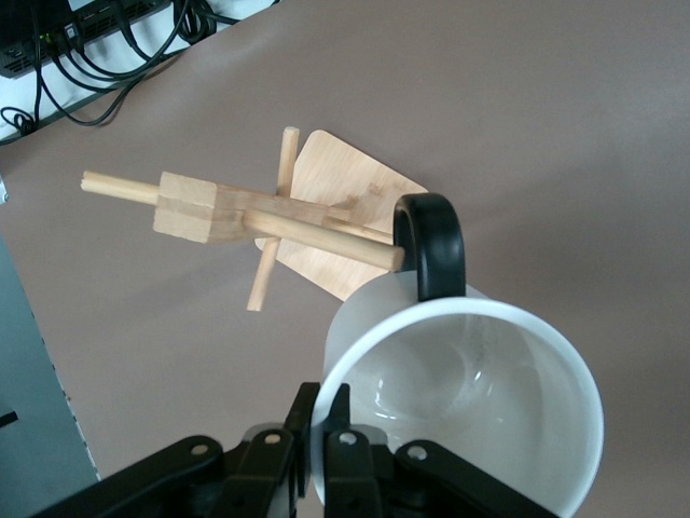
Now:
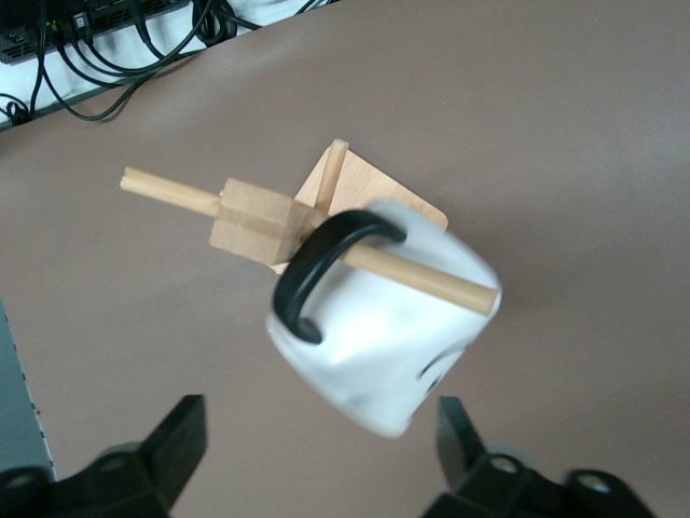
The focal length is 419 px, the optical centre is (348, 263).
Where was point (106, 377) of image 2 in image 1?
[125, 363]
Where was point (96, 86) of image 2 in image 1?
[92, 93]
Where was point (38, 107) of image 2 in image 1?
[42, 117]
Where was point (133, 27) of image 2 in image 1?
[119, 32]
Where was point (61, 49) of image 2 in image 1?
[57, 59]
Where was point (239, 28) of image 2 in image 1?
[219, 24]
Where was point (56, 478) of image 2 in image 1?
[91, 458]
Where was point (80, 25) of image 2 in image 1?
[71, 35]
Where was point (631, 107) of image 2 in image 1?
[608, 67]
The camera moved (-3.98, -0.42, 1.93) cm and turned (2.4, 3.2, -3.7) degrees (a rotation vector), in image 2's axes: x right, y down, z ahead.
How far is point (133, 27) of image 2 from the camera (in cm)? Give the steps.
In image 1: (119, 32)
Lens distortion: small
With the camera's turn undone = (119, 32) rotated by (-2.4, -3.2, 3.7) degrees = (109, 33)
Shift in x = 109 - 133 = -24 px
Pixels from centre = 109 - 348 = -239 px
Depth = (focal length · move right - pixels from centre · move ahead) / shift = (419 · (-3.98) - (-239) · 1.93) / (-24) = (-1667.62 - (-461.27)) / (-24) = -1206.35 / (-24) = 50.3 cm
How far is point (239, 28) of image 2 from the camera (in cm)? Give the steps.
In image 1: (219, 24)
Lens distortion: small
With the camera's turn undone = (219, 24) rotated by (-2.4, -3.2, 3.7) degrees = (211, 34)
Shift in x = 211 - 239 = -28 px
Pixels from centre = 211 - 348 = -137 px
Depth = (focal length · move right - pixels from centre · move ahead) / shift = (419 · (-3.98) - (-137) · 1.93) / (-28) = (-1667.62 - (-264.41)) / (-28) = -1403.21 / (-28) = 50.1 cm
